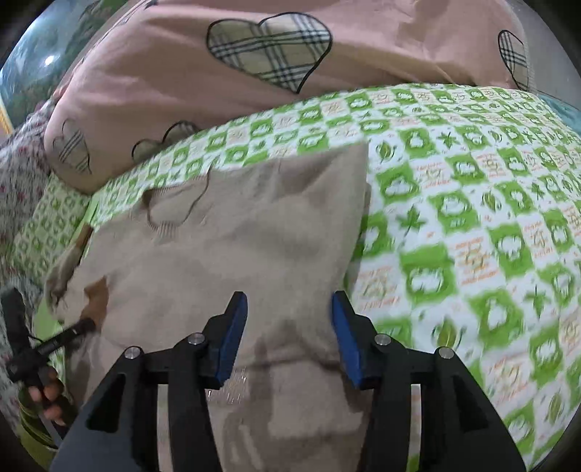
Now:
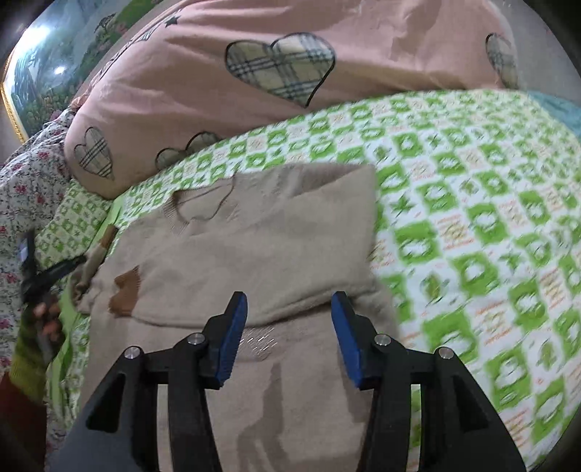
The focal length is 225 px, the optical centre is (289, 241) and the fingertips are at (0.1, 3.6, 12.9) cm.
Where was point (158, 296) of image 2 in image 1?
[126, 312]
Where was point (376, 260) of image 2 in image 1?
[376, 296]
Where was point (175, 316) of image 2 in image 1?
[143, 336]
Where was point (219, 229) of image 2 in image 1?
[189, 237]
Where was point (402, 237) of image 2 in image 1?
[410, 265]
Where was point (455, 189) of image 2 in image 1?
[476, 203]
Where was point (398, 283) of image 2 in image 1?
[403, 329]
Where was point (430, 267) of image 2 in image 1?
[444, 310]
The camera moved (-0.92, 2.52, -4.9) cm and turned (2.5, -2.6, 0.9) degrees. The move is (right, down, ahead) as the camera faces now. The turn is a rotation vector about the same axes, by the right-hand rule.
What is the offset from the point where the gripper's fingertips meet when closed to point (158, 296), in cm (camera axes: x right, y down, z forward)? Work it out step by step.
In image 1: (126, 312)
Lens distortion: too large to triangulate
Depth ≈ 25.8 cm
Right of the camera ≈ -17.6 cm
Down from the camera ≈ 7.4 cm
Offset = (right, down, depth) − fingertips = (-17.6, 7.4, 25.8) − (0.1, 3.6, 12.9) = (-17.7, 3.8, 12.9) cm
Would closing now pinch that exact spot? no
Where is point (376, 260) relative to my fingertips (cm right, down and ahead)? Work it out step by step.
In image 1: (376, 296)
Lens distortion: small
Corrected for the turn = (376, 296) rotated by (-2.5, 2.6, -0.9) degrees = (390, 306)
Parallax in y = 306 − 260 = 46 px
Pixels from centre = 306 − 241 = 65 px
Depth = (focal length × move down − pixels from centre × move ahead) ÷ parallax = (225 × 2.52 − 65 × (-4.9)) ÷ 46 = (567 − (-318.5)) ÷ 46 = 885.5 ÷ 46 = 19.2 cm
Right of the camera ≈ 7.8 cm
Down from the camera ≈ 1.7 cm
Offset = (right, down, depth) − fingertips = (7.8, 1.7, 19.2) − (0.1, 3.6, 12.9) = (7.7, -1.9, 6.3) cm
Would closing now pinch that exact spot? no
